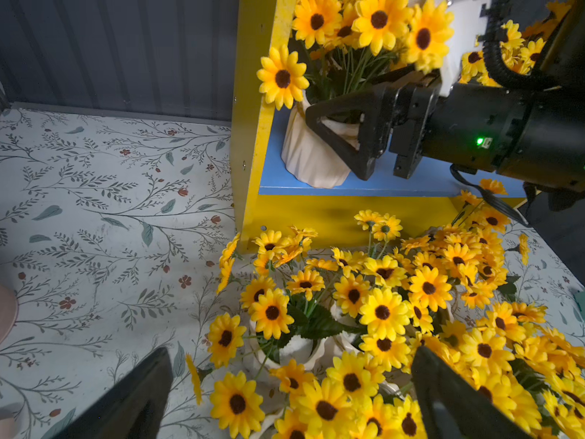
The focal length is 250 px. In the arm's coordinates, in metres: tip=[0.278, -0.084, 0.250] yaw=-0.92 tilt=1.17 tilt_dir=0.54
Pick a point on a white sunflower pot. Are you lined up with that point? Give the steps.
White sunflower pot: pixel (304, 159)
Spot straight below the gripper: (257, 389)
Offset right in the image ≈ 0.031 m
Offset up in the image ≈ 0.195 m
Image right, in the arm's axes = (cos(yaw), sin(yaw)) = (cos(-0.92), sin(-0.92)) = (0.606, -0.796)
Image up, in the arm's axes = (-sin(yaw), cos(yaw)) = (0.796, 0.606)
Move = offset right × image right + offset up × image up = 0.031 × (0.606, -0.796) + 0.195 × (0.796, 0.606) = (0.174, 0.093) m
Target = tip + move = (0.278, -0.084) + (0.174, 0.093) = (0.452, 0.009) m
Length of the move = √(0.174² + 0.093²) = 0.197 m
Lined up (within 0.02 m)? 0.197 ≥ 0.02, so no
